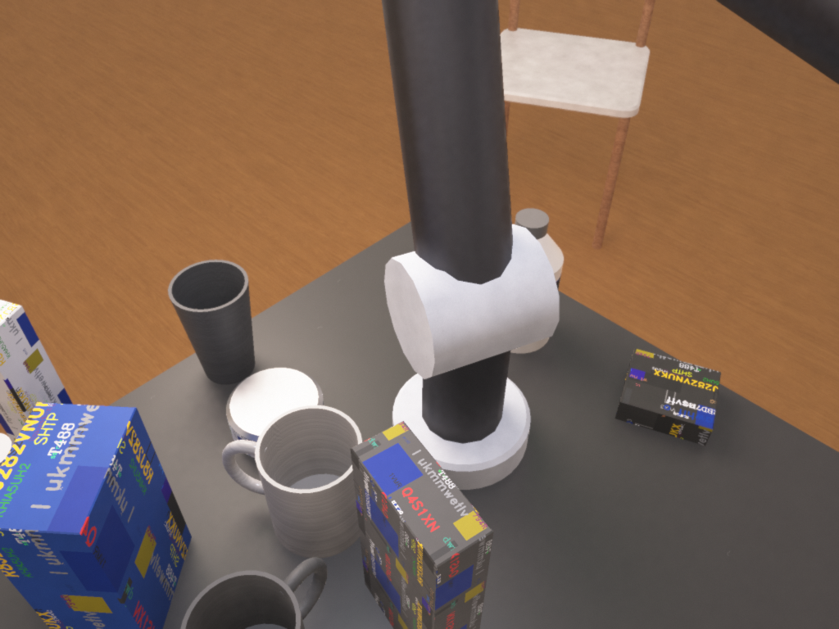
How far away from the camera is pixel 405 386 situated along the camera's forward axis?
0.649 metres

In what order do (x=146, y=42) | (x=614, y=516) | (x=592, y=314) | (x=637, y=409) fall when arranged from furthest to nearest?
(x=146, y=42)
(x=592, y=314)
(x=637, y=409)
(x=614, y=516)

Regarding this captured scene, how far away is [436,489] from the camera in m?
0.410

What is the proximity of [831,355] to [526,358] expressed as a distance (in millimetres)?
1477

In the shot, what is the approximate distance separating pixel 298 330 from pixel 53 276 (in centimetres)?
161.5

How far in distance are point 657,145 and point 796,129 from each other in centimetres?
55.2

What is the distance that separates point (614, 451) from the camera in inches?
25.24

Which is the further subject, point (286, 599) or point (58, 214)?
point (58, 214)

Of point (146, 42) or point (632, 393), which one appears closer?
point (632, 393)

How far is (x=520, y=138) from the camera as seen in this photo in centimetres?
262.6

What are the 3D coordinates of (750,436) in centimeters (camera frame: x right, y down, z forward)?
(29.9, 11.1, 65.3)

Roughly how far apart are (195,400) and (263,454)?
169 millimetres

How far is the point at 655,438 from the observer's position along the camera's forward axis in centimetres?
65.1

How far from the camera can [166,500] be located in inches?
20.62

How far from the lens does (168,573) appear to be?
0.533 meters

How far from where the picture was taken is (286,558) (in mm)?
567

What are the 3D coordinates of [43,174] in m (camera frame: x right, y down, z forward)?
(-1.270, -0.472, 2.447)

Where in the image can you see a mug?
[305, 463]
